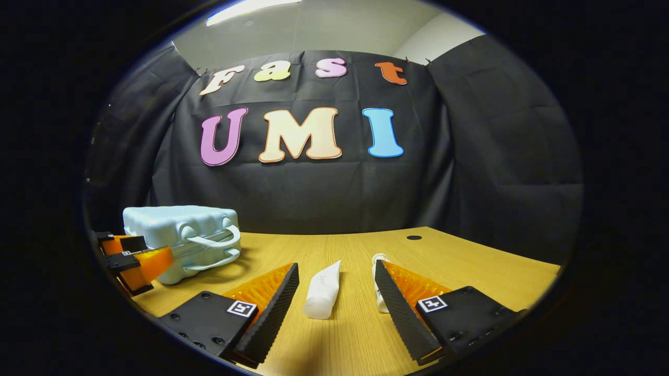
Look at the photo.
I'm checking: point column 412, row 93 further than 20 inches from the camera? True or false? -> true
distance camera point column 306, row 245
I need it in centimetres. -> That's 56 centimetres.
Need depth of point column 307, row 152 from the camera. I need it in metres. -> 0.76 metres, roughly.
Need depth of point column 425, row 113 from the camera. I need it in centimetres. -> Close to 86 centimetres.
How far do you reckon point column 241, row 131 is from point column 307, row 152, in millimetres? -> Roughly 403 millimetres.
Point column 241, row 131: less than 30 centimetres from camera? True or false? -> false
